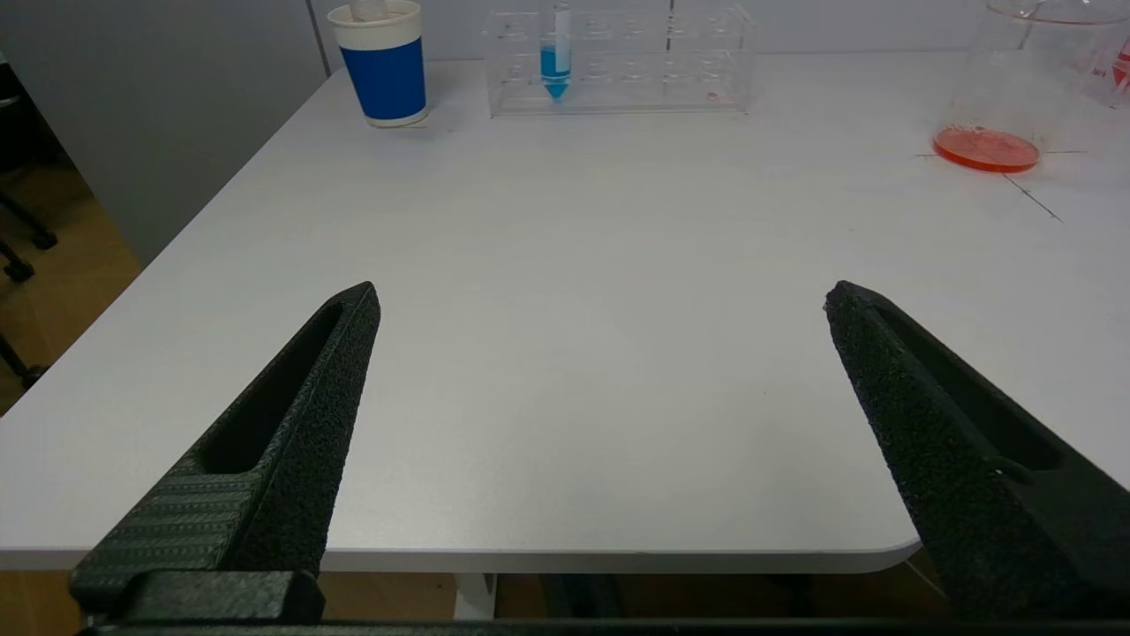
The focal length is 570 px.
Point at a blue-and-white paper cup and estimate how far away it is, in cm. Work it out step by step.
Location: (382, 51)
Opposite edges: (347, 69), (422, 59)
Span in the image = √((422 − 347)² + (69 − 59)²) = 76 px
True span ≈ 6.5 cm
Distance from the camera = focal length × true span / span in the image = 570 × 6.5 / 76 = 48.8 cm
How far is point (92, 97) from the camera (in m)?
0.75
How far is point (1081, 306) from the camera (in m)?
0.30
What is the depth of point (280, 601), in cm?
5.8
